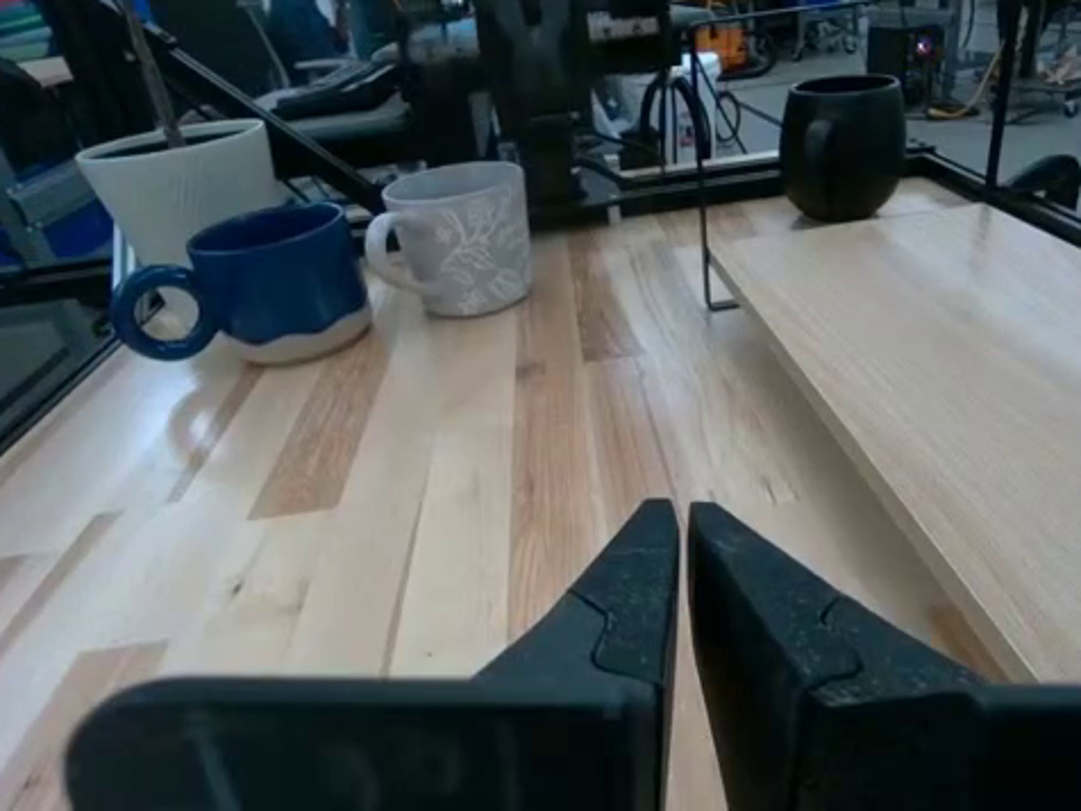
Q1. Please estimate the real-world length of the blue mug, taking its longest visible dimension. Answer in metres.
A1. Best guess, 0.170 m.

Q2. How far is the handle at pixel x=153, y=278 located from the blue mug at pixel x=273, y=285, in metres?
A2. Looks like 0.085 m.

